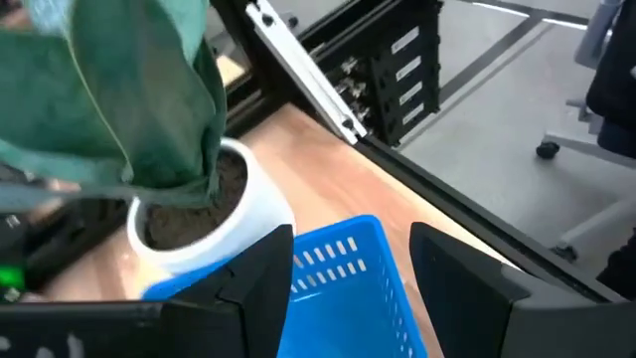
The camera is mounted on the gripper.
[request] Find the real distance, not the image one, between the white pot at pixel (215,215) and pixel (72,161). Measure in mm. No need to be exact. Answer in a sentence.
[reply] Measured point to point, the white pot at pixel (215,215) and pixel (72,161) are 84mm apart.
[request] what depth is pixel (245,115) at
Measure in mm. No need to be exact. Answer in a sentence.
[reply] From the lens, pixel (245,115) is about 353mm away.
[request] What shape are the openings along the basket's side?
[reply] They are narrow, elongated slots.
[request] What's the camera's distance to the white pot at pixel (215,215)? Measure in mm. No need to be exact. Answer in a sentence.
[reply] Seen from the camera, the white pot at pixel (215,215) lies at a depth of 215mm.
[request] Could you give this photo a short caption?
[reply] Gripper above a tabletop
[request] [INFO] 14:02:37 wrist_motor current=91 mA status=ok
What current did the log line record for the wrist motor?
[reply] 91 mA
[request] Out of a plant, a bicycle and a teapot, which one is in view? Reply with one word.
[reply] Plant
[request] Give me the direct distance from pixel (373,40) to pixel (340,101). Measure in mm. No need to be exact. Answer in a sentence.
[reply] The straight-line distance between pixel (373,40) and pixel (340,101) is 158mm.
